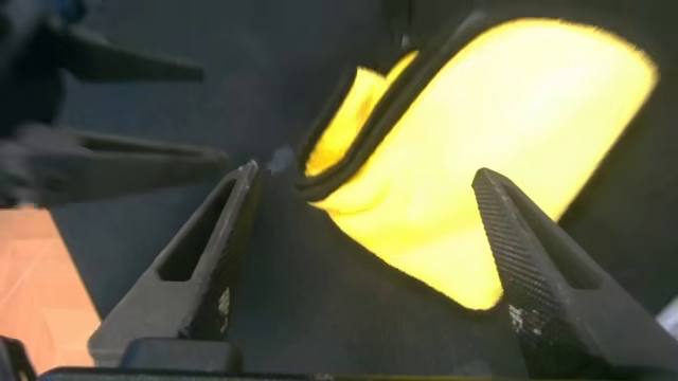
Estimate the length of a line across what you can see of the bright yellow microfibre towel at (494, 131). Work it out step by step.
Physical span: about 15.7 cm
Edge pixels: (395, 267), (574, 24)
Span in pixels = sqrt((574 - 395)^2 + (267 - 24)^2) = 302 px
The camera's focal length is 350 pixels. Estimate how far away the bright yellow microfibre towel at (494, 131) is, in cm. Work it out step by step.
Distance = focal length * physical span / span in pixels = 350 * 15.7 / 302 = 18.2 cm
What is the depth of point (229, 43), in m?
0.323
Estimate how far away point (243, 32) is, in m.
0.320
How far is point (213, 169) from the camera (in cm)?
14.6
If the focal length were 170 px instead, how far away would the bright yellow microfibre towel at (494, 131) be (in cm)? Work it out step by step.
Distance = focal length * physical span / span in pixels = 170 * 15.7 / 302 = 8.8 cm
